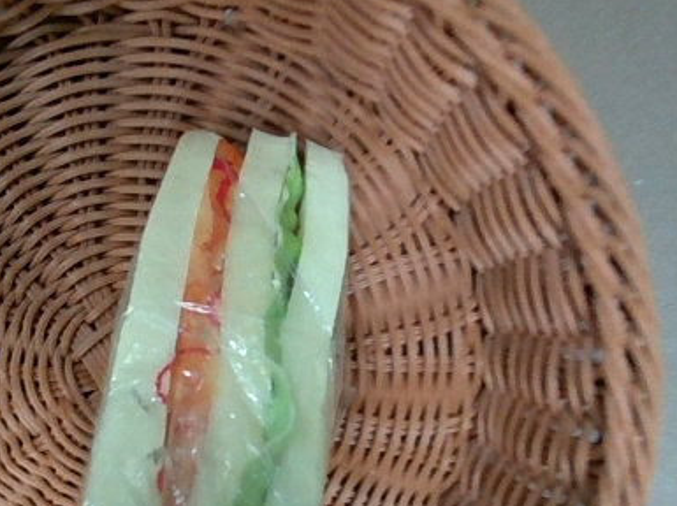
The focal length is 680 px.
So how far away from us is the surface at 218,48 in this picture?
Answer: 8.4 inches
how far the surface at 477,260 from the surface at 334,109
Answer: 2.5 inches
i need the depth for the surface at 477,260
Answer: 8.4 inches
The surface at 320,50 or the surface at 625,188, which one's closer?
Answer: the surface at 625,188
